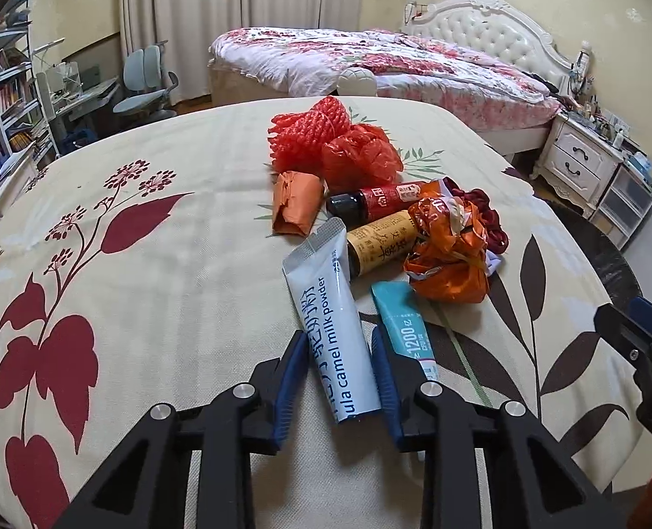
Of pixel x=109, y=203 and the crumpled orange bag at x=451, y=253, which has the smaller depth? The crumpled orange bag at x=451, y=253.
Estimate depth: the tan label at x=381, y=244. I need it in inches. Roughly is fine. 6 inches.
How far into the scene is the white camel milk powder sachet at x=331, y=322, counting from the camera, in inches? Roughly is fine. 4 inches.
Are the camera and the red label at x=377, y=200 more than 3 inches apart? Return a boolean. True
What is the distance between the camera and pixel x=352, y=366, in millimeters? 97 millimeters.
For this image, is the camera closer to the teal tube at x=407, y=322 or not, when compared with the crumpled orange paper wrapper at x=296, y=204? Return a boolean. True
